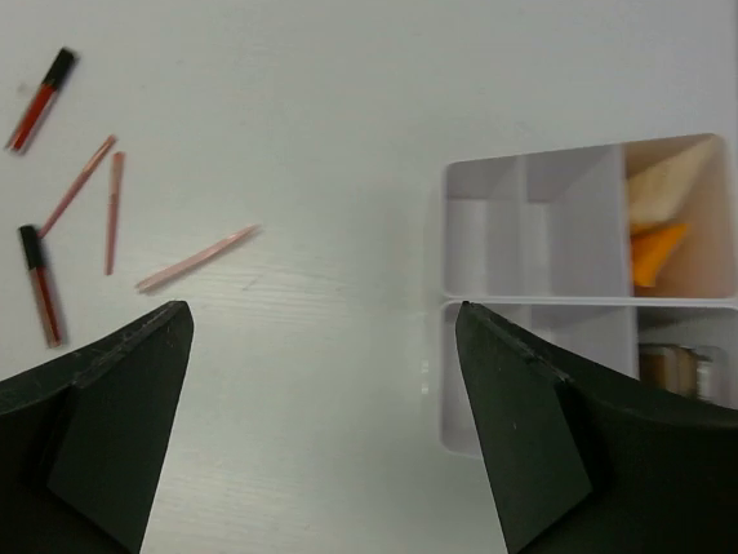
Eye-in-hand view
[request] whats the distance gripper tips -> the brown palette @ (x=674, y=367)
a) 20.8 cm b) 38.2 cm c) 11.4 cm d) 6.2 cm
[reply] a) 20.8 cm
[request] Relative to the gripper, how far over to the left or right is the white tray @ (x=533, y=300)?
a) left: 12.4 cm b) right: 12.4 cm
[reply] b) right: 12.4 cm
